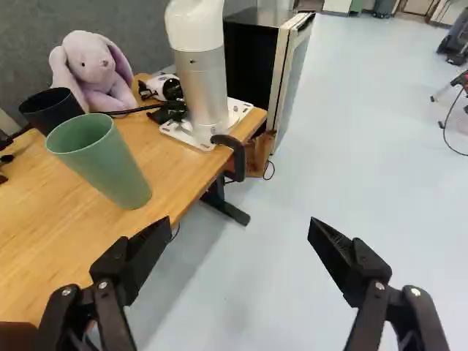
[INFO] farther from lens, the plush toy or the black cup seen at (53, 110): the plush toy
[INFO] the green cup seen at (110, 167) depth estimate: 262 mm
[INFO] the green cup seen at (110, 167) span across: 84 mm
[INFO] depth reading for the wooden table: 333 mm
